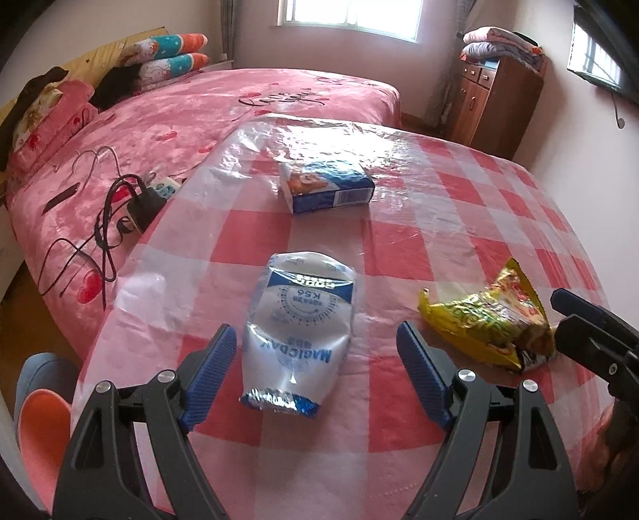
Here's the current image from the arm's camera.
<question>Say whether the spot at x=427, y=401 is located less than 1.8 inches from the camera that shot this.
A: Yes
B: No</question>
<answer>B</answer>
<question>Estimate the camera's range to the spot at x=150, y=81.
A: 41.6 inches
B: 81.7 inches
C: 21.2 inches
D: 10.8 inches</question>
<answer>A</answer>
<question>Report the depth value at the spot at x=499, y=200.
A: 10.0 inches
B: 5.5 inches</question>
<answer>A</answer>
<question>So how far away from us is the spot at x=503, y=155 in this picture?
A: 42.5 inches
B: 59.5 inches
C: 117.0 inches
D: 83.4 inches</question>
<answer>A</answer>
<question>Estimate depth: the spot at x=477, y=108.
A: 40.8 inches
B: 71.4 inches</question>
<answer>A</answer>
